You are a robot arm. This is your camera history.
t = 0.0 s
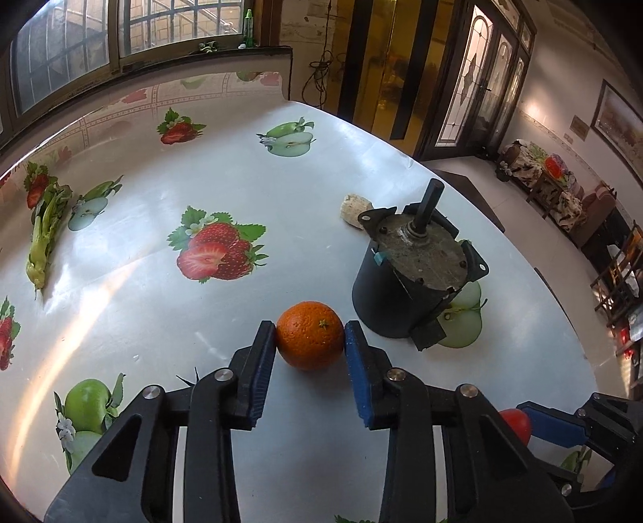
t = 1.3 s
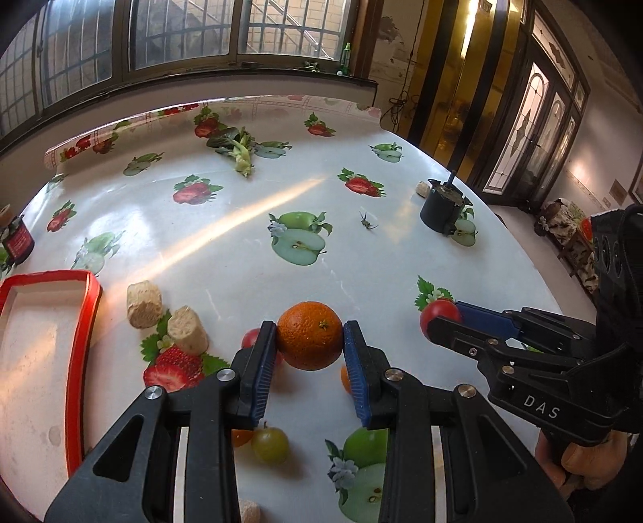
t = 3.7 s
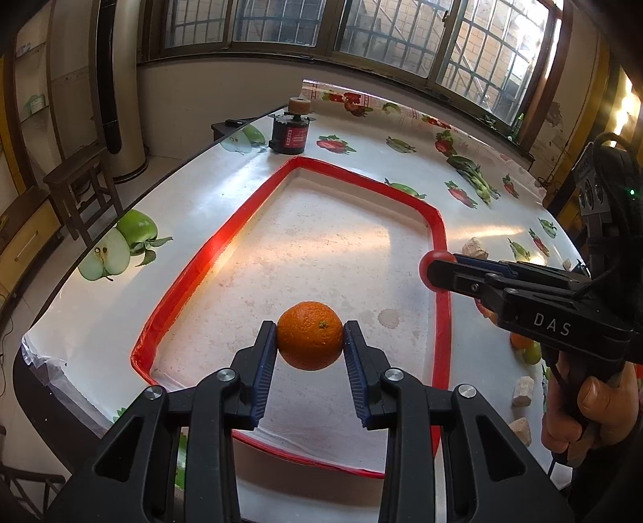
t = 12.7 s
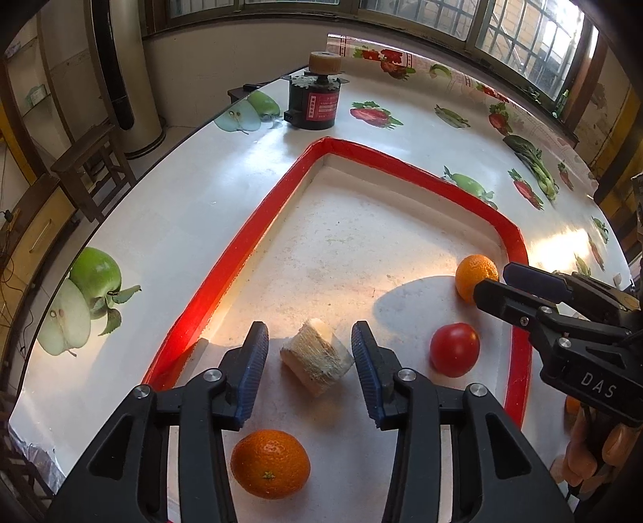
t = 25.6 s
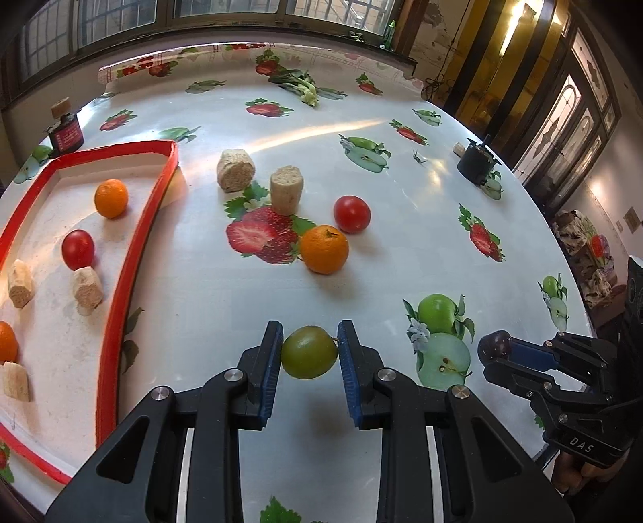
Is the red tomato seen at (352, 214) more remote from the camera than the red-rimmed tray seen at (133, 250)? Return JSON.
{"estimate": true}
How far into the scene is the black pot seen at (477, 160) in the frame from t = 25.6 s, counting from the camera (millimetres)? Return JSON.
{"estimate_mm": 318}
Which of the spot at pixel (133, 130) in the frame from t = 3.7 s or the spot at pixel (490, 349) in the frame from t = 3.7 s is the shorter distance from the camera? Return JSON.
{"estimate": "spot at pixel (490, 349) in the frame from t = 3.7 s"}
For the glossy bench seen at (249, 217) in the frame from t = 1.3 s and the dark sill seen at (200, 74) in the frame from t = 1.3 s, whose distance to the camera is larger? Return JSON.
{"estimate": "dark sill"}
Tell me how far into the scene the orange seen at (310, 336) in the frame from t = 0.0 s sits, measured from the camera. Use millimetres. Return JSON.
{"estimate_mm": 110}
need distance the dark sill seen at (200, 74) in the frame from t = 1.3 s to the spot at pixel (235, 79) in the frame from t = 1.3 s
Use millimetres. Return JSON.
{"estimate_mm": 180}
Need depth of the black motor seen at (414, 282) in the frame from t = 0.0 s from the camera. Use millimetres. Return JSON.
{"estimate_mm": 103}
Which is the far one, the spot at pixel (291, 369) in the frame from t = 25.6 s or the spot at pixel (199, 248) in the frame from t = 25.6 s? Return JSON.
{"estimate": "spot at pixel (199, 248) in the frame from t = 25.6 s"}
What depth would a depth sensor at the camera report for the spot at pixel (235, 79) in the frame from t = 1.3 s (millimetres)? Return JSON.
{"estimate_mm": 918}
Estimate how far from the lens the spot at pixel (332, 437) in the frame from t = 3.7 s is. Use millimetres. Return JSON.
{"estimate_mm": 135}
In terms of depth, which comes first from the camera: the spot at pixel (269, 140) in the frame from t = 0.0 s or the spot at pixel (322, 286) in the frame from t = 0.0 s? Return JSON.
{"estimate": "spot at pixel (322, 286) in the frame from t = 0.0 s"}
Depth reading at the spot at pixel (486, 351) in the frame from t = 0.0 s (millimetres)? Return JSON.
{"estimate_mm": 136}
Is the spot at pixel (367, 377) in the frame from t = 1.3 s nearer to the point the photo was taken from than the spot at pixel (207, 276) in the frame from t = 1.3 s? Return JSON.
{"estimate": true}
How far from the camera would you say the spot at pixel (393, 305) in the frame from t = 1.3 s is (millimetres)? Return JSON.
{"estimate_mm": 236}
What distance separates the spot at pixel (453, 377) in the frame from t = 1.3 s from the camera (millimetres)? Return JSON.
{"estimate_mm": 188}
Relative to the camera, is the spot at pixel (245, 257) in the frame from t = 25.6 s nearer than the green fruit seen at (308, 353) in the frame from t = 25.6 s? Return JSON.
{"estimate": false}
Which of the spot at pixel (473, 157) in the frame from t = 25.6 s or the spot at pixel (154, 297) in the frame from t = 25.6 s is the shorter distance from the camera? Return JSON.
{"estimate": "spot at pixel (154, 297) in the frame from t = 25.6 s"}
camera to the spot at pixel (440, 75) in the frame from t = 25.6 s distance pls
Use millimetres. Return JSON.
{"estimate_mm": 1008}
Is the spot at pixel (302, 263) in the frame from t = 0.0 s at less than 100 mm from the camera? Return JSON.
{"estimate": false}
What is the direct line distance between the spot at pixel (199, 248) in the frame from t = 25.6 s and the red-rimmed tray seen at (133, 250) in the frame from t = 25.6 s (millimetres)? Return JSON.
{"estimate_mm": 53}
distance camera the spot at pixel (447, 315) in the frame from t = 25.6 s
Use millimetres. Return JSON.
{"estimate_mm": 186}
